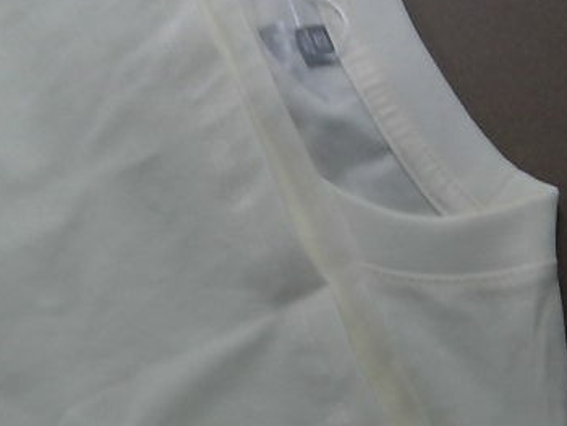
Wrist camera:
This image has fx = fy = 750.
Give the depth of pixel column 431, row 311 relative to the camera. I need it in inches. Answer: Approximately 9.3 inches.
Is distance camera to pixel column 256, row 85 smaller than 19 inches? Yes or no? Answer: Yes.
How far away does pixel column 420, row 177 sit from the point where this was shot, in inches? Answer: Approximately 9.5 inches.
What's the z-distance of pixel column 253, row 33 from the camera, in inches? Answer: Approximately 10.4 inches.
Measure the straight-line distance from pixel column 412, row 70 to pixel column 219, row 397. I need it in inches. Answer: Approximately 5.0 inches.
